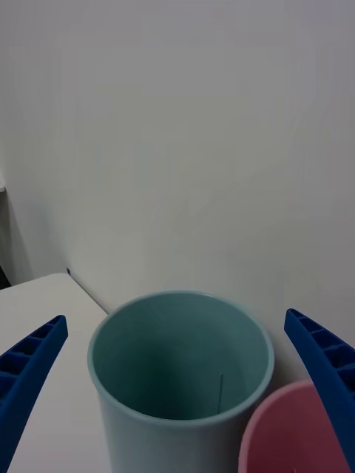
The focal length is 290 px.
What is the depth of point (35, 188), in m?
0.88
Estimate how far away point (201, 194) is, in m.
0.33
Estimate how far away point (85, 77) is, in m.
0.47
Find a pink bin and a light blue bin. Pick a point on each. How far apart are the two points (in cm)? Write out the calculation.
Pink bin: at (296, 432), depth ~ 22.2 cm
Light blue bin: at (149, 444), depth ~ 20.8 cm
Difference in the image plane ~ 11.3 cm
Depth difference = 22.2 - 20.8 = 1.4 cm
Total distance = sqrt(difference in the image plane**2 + depth difference**2) = sqrt(11.3**2 + 1.4**2) = 11.4 cm
